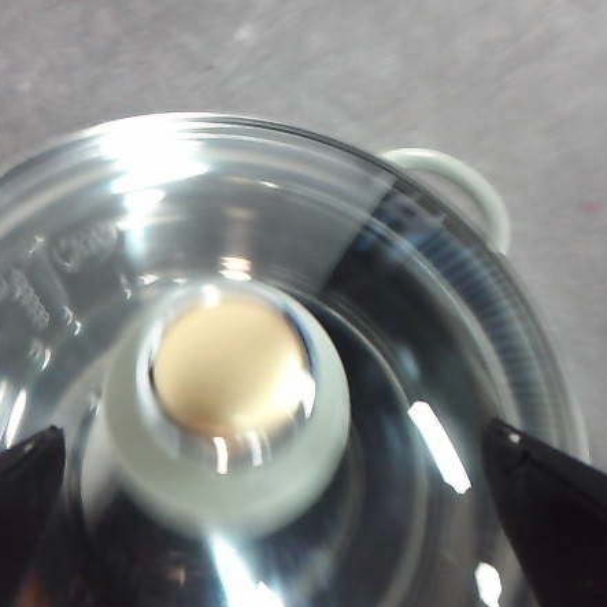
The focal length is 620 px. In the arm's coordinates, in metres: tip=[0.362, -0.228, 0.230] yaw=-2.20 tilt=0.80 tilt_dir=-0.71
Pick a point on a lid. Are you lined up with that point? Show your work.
Lid: pixel (197, 385)
Where the gripper would land, going straight down: (263, 481)
Error right in the picture ~ -0.018 m
Error up in the picture ~ 0.021 m
Picture right, in the arm's axes = (cos(yaw), sin(yaw)) = (cos(-2.20), sin(-2.20)) = (-0.589, -0.808)
Picture up, in the arm's axes = (-sin(yaw), cos(yaw)) = (0.808, -0.589)
Move = error right * picture right + error up * picture up = -0.018 * (-0.589, -0.808) + 0.021 * (0.808, -0.589) = (0.028, 0.002) m
New position = tip + move = (0.362, -0.228) + (0.028, 0.002) = (0.390, -0.226) m
Length of the move = sqrt(0.028**2 + 0.002**2) = 0.028 m
Lined up (within 0.02 m)? 0.028 >= 0.02, so no
